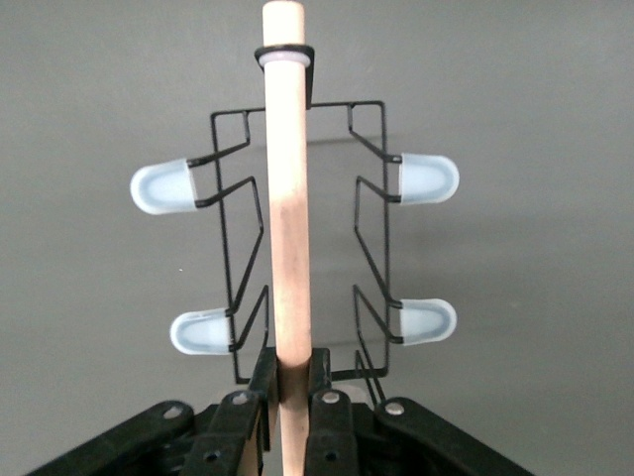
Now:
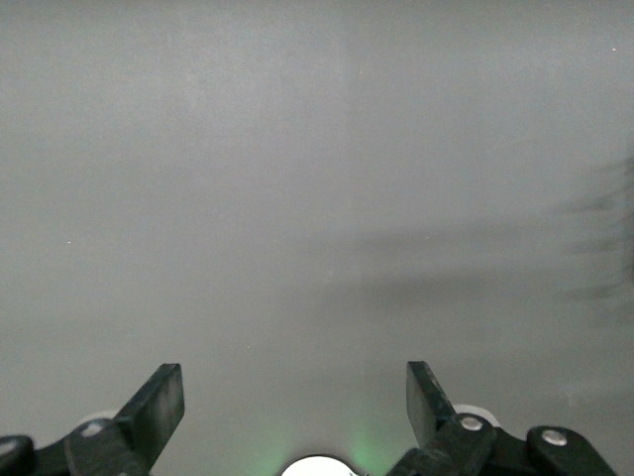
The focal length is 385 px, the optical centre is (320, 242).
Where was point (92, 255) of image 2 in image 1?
[208, 286]
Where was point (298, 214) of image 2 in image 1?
[482, 231]
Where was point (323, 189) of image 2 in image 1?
[517, 198]
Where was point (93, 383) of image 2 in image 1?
hidden
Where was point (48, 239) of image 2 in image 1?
[153, 266]
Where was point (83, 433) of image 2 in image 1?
on the gripper
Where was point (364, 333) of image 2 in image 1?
[550, 382]
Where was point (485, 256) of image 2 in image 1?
out of view
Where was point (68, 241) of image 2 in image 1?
[179, 269]
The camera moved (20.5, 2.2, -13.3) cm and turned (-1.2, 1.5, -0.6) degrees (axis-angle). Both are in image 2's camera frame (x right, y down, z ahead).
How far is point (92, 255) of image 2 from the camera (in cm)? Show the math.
In image 1: (208, 286)
Lens distortion: small
With the camera's turn undone = (208, 286) rotated by (1.2, -1.5, 0.6) degrees = (197, 277)
Shift in x = 197 - 92 = 105 px
Pixels from centre = 197 - 320 = -123 px
Depth = (focal length · move right - pixels from centre · move ahead) / shift = (385 · 20.5 - (-123) · (-13.3)) / 105 = (7892.5 - 1635.9) / 105 = 6256.6 / 105 = 59.6 cm
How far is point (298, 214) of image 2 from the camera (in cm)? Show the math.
In image 1: (482, 231)
Lens distortion: small
With the camera's turn undone = (482, 231) rotated by (1.2, -1.5, 0.6) degrees = (471, 225)
Shift in x = 471 - 298 = 173 px
Pixels from centre = 471 - 320 = 151 px
Depth = (focal length · move right - pixels from centre · move ahead) / shift = (385 · 20.5 - 151 · (-13.3)) / 173 = (7892.5 - (-2008.3)) / 173 = 9900.8 / 173 = 57.2 cm
